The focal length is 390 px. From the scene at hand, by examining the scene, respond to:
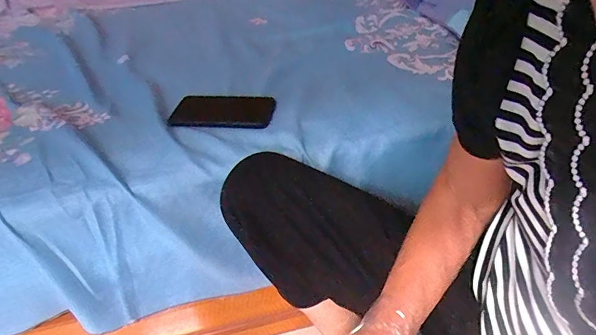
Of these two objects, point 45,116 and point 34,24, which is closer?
point 45,116

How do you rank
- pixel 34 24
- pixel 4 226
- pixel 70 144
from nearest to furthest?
pixel 4 226
pixel 70 144
pixel 34 24

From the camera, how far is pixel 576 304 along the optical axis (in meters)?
0.225

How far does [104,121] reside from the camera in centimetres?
59.8

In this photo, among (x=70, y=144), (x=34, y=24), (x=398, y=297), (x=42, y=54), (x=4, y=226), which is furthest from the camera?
(x=34, y=24)

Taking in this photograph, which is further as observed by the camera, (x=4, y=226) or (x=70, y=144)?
(x=70, y=144)

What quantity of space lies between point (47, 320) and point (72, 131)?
0.907ft

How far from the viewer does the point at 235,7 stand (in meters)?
1.031

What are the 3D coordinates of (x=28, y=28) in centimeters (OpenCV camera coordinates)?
(-63.0, -32.6, 91.5)

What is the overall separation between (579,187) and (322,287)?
33.2cm

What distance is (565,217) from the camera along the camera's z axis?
23.4 centimetres

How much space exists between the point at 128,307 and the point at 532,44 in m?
0.563

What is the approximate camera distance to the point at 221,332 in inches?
27.04

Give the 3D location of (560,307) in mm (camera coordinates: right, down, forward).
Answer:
(161, 86, 239)

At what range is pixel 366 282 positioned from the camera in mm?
498

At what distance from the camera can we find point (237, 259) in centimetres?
56.0

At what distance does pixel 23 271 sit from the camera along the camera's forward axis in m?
0.505

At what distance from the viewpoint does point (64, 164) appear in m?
0.514

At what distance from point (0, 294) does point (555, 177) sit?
2.085 feet

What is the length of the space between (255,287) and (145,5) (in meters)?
0.815

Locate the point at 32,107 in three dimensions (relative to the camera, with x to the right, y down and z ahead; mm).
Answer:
(-415, -94, 611)

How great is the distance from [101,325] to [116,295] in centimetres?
4.4
